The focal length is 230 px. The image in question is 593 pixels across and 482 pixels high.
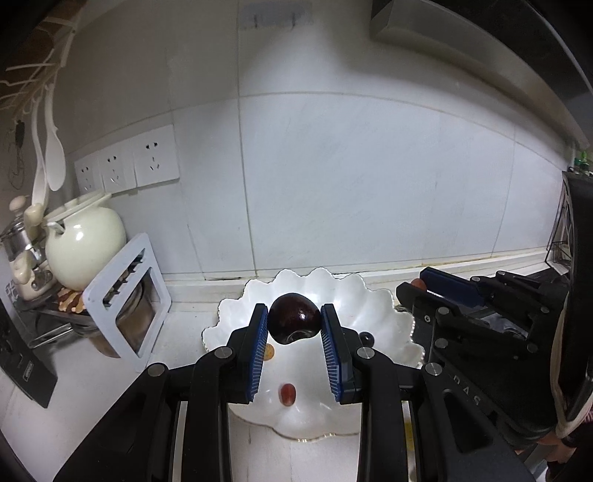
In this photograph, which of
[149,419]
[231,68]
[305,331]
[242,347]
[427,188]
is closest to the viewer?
[149,419]

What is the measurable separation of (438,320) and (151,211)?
42.4 centimetres

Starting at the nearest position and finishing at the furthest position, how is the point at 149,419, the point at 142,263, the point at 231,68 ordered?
the point at 149,419 < the point at 231,68 < the point at 142,263

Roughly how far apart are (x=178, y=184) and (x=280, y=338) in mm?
318

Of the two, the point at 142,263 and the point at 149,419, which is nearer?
the point at 149,419

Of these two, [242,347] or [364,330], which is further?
[364,330]

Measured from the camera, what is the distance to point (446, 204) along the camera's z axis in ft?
1.192

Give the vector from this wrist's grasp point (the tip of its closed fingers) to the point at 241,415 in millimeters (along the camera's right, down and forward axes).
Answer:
(-50, 124, 44)

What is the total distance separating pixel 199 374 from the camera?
0.064 metres

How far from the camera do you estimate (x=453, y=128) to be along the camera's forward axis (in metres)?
0.289

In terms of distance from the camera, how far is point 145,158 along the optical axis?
292 mm

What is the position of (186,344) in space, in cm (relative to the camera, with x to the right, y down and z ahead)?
(-18.2, 15.7, 33.2)

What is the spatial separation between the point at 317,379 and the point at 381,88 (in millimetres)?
434

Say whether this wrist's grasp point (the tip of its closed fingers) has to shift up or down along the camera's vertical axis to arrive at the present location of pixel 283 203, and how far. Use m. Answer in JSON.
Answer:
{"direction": "up", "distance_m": 0.110}

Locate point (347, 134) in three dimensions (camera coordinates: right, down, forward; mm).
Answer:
(81, -175, 303)

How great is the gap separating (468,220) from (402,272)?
0.195 m

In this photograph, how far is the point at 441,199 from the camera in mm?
358

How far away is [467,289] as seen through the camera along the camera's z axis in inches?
4.82

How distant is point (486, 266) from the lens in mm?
428

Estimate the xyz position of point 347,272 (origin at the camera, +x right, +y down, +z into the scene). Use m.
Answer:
(0.102, 0.041, 0.428)

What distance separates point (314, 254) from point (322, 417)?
0.268 m

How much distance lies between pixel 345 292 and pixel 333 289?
2.2cm

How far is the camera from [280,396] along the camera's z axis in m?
0.245

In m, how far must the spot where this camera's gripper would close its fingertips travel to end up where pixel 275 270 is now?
0.289

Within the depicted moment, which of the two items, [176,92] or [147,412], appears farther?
[176,92]

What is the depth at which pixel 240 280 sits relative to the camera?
1.360 ft

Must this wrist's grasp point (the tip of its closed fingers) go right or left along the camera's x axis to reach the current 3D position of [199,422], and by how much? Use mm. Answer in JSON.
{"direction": "left", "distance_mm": 25}
